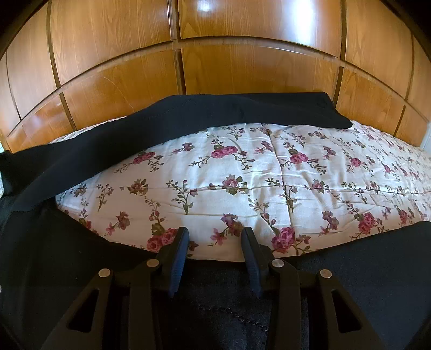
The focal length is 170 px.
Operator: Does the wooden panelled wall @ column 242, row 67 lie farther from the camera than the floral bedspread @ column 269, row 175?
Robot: yep
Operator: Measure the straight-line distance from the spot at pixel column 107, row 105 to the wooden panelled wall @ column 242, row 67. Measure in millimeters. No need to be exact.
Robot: 350
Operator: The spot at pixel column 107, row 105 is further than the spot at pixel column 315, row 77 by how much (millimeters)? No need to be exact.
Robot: 59
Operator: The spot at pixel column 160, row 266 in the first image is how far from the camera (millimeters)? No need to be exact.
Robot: 72
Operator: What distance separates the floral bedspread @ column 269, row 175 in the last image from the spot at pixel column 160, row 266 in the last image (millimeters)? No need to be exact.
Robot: 130
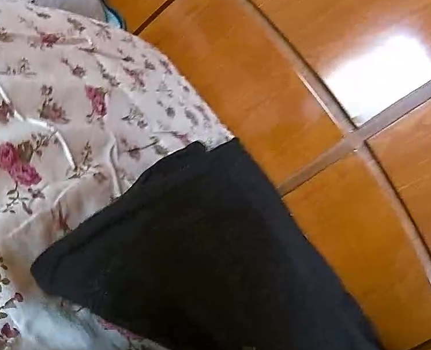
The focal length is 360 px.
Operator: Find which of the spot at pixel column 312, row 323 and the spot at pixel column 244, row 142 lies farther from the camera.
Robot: spot at pixel column 244, row 142
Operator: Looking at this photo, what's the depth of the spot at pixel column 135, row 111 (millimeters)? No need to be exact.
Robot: 321
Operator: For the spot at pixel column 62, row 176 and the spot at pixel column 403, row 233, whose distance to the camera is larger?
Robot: spot at pixel column 403, row 233
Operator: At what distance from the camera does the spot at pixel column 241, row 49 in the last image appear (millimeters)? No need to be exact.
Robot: 553
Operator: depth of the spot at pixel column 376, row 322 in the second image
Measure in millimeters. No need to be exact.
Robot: 541
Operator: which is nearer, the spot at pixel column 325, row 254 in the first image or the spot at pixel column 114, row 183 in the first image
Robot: spot at pixel column 325, row 254 in the first image
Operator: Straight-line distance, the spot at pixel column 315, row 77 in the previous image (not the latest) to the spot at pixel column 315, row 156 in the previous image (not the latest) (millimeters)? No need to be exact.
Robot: 265
